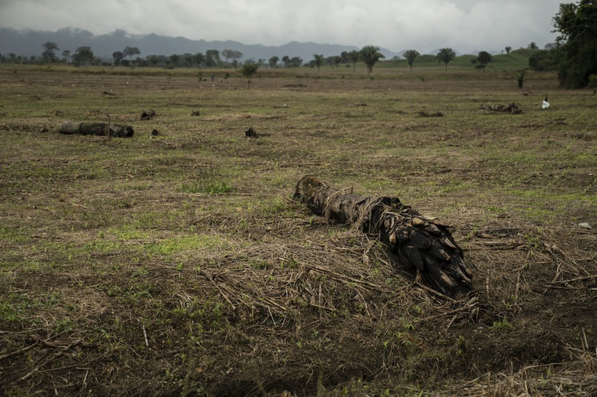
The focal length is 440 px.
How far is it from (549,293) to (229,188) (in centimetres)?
544

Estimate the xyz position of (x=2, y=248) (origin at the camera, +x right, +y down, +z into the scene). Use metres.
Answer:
(-3.41, 0.58, 5.11)

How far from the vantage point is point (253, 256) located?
16.1 ft

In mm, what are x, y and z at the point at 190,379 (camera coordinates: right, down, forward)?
(-806, 1356, 3318)

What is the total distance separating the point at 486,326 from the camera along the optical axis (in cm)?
400

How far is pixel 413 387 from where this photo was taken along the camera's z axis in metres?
3.32

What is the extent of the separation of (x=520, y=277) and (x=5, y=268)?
5350mm

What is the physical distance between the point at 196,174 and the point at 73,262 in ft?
16.7

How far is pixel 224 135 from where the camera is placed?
14.9 meters

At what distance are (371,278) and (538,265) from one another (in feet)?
6.45

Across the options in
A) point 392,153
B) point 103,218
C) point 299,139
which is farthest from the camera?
point 299,139

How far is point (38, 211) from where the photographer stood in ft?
22.2

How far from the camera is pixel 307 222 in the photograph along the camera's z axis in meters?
6.10

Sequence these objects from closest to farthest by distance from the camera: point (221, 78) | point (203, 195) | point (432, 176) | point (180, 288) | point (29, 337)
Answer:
point (29, 337) < point (180, 288) < point (203, 195) < point (432, 176) < point (221, 78)

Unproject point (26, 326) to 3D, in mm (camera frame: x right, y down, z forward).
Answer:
(-2224, 1046, 3623)

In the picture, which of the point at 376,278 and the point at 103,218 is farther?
the point at 103,218

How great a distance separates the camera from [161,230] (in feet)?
19.5

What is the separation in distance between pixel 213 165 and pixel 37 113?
496 inches

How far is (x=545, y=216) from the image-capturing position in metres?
6.33

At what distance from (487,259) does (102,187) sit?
6.85m

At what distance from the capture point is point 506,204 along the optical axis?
7.13 metres

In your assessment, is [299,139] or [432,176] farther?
[299,139]

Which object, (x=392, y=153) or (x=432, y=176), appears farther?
(x=392, y=153)
